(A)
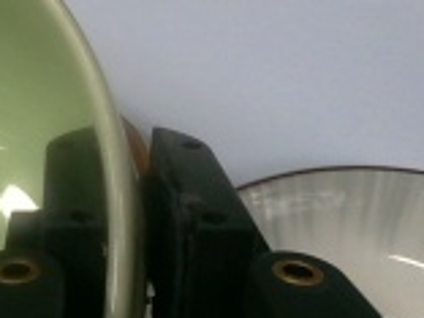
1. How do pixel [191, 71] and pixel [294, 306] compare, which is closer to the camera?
pixel [294, 306]
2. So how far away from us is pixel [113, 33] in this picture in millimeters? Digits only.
240
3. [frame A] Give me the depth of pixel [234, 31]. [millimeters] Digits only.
244
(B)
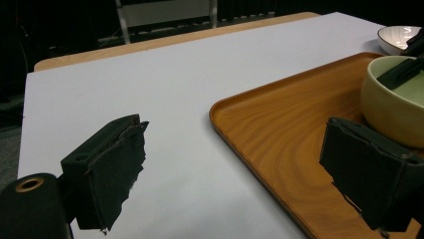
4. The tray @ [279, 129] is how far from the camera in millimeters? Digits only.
259
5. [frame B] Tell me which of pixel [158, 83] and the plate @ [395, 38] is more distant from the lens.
plate @ [395, 38]
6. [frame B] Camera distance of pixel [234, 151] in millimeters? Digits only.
236
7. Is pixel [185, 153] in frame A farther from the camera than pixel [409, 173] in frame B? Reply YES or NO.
YES.
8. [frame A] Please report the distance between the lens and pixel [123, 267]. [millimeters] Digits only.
76
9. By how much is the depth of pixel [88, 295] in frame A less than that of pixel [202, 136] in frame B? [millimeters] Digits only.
180
